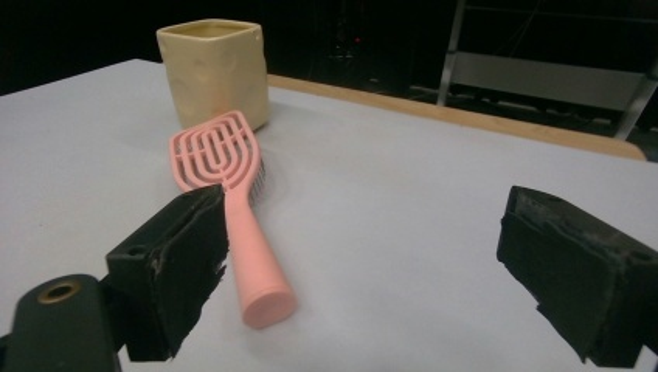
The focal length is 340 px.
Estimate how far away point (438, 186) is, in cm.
30.3
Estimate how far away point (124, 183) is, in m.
0.307
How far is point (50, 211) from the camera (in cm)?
27.5
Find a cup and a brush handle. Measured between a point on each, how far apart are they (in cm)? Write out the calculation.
Cup: at (211, 48), depth ≈ 30.1 cm
Brush handle: at (267, 301), depth ≈ 18.1 cm
Gap in the image plane ≈ 19.9 cm
Depth gap = 30.1 - 18.1 = 12.0 cm
Total distance = √(gap in the image plane² + depth gap²) = √(19.9² + 12.0²) = 23.2 cm
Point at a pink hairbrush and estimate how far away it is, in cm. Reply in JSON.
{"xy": [213, 149], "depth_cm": 29.1}
